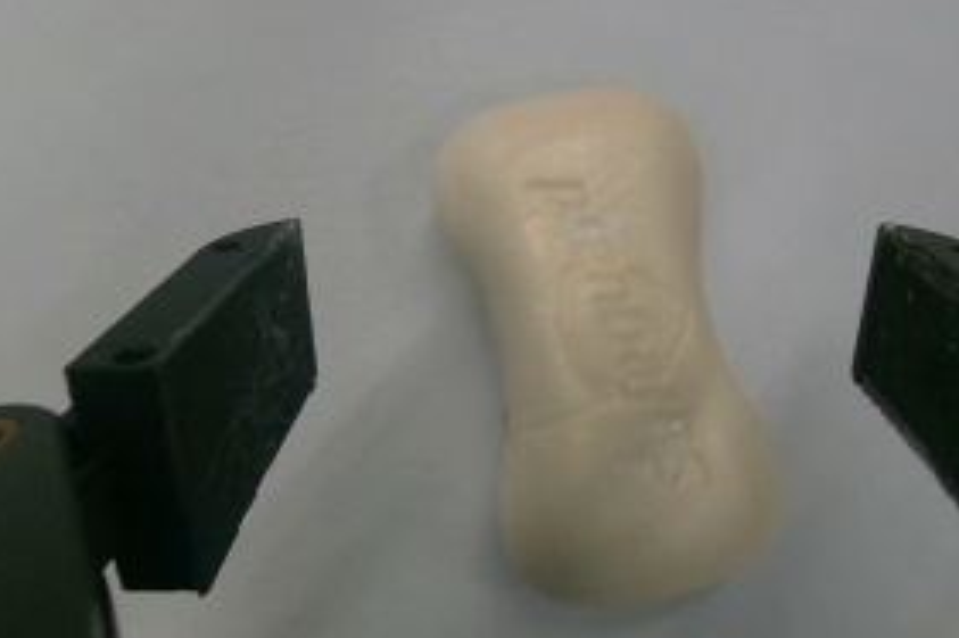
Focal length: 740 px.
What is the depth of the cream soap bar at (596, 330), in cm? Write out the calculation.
Actual size: about 9.1 cm
Edge pixels: (539, 95), (663, 602)
Apparent size = sqrt((663 - 539)^2 + (602 - 95)^2) = 522 px
Depth = focal length * actual size / apparent size = 740 * 9.1 / 522 = 12.9 cm
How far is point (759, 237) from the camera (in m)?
0.160
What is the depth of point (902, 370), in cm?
9.5
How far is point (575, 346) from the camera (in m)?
0.123
